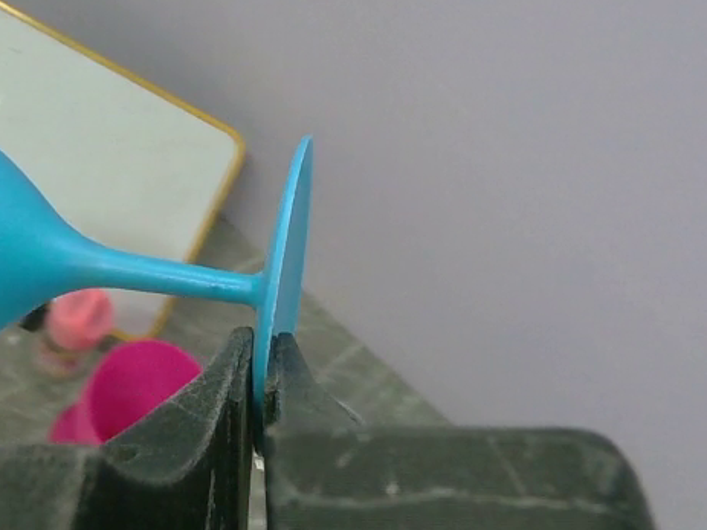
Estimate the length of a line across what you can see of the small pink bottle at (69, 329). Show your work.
True size ≈ 4.3 cm
Edges: (46, 320), (100, 341)
Size in pixels = √((100 - 46)² + (341 - 320)²) = 58 px
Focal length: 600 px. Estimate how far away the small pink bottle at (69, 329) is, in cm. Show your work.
Distance from the camera = focal length × true size / size in pixels = 600 × 4.3 / 58 = 44.5 cm
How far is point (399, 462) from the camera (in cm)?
3.3
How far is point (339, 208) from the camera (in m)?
0.577
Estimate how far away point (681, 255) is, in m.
0.432
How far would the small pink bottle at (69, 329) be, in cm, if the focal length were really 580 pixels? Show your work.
Distance from the camera = focal length × true size / size in pixels = 580 × 4.3 / 58 = 43.0 cm
